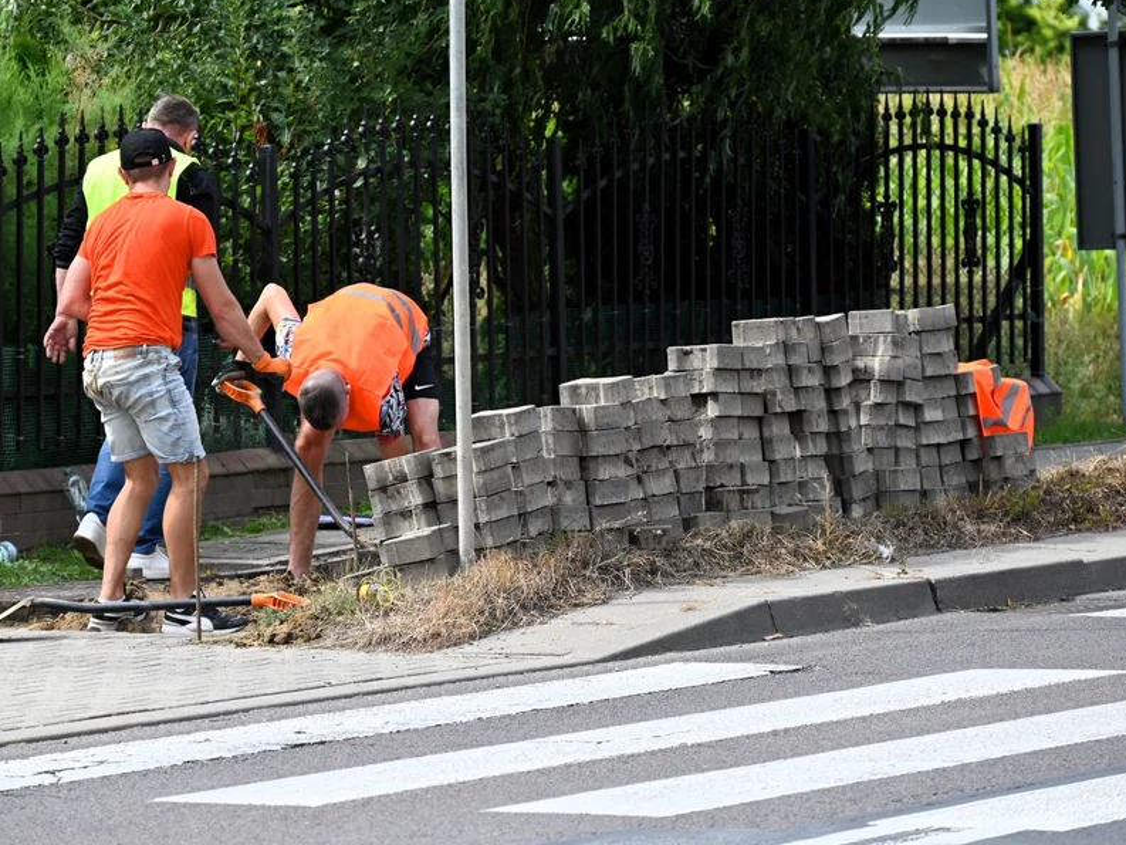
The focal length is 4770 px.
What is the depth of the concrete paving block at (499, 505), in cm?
1909.4
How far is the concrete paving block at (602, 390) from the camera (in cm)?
2023.4
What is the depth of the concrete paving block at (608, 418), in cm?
2000.0
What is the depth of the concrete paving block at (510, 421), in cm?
1950.0
